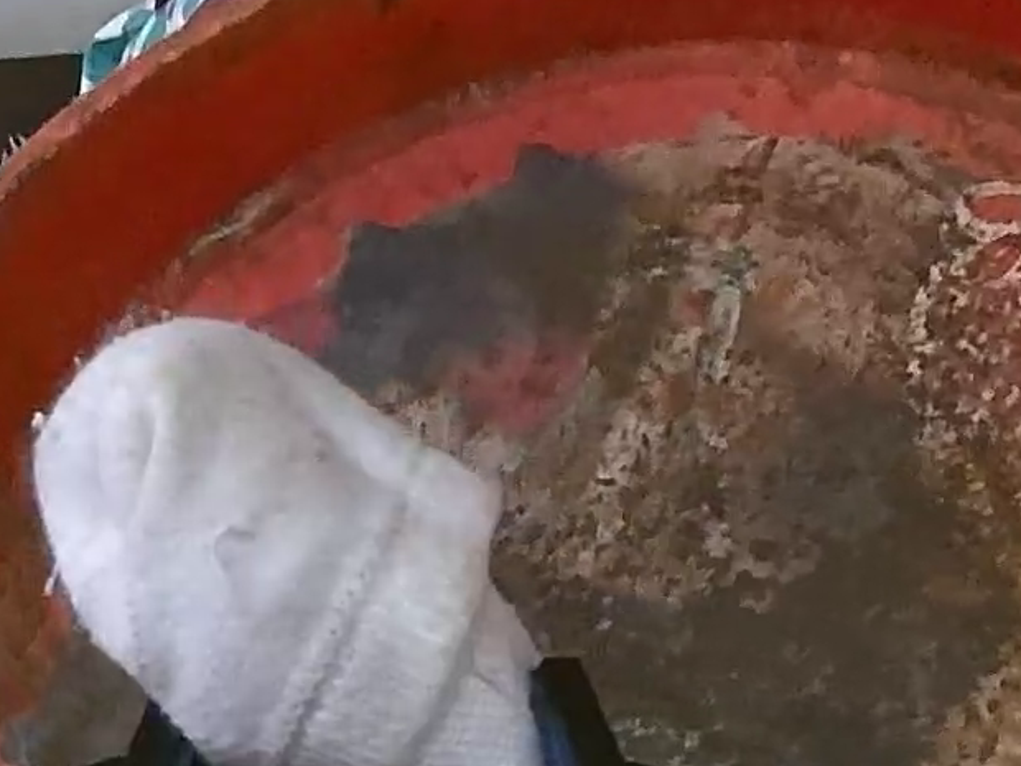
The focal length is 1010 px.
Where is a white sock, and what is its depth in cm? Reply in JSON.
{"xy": [287, 577], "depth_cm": 9.8}
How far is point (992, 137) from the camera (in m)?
0.175
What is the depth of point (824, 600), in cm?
14.0
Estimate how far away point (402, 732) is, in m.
0.097
